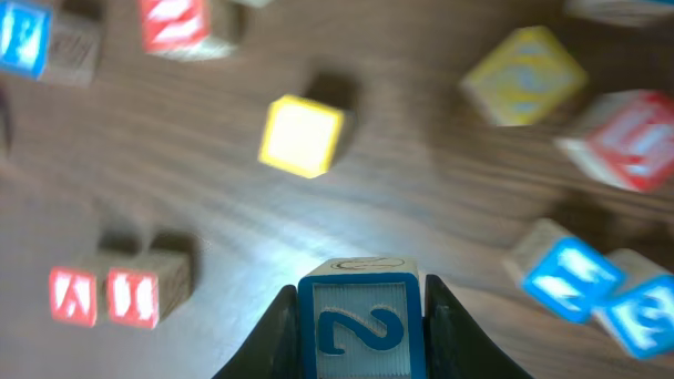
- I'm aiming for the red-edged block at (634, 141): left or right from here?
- Going by the photo, right.
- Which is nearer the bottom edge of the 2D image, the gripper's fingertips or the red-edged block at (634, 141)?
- The gripper's fingertips are nearer the bottom of the 2D image than the red-edged block at (634, 141).
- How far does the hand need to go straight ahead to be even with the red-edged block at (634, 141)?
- The red-edged block at (634, 141) is 6.5 centimetres ahead.
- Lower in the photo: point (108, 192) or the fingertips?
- The fingertips are lower in the photo.
